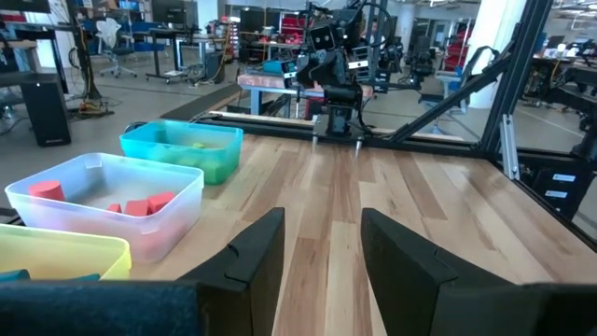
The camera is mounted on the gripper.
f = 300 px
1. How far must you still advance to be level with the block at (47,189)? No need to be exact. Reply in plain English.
Still 0.21 metres.
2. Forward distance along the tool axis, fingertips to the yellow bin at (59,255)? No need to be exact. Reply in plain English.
Estimated 0.13 metres.
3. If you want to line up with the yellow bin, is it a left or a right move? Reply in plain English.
Pretty sure it's left.
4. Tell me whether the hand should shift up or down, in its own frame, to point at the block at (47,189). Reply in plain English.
The gripper should go down.
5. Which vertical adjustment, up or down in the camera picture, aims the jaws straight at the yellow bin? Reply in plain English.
Go down to aim at the yellow bin.
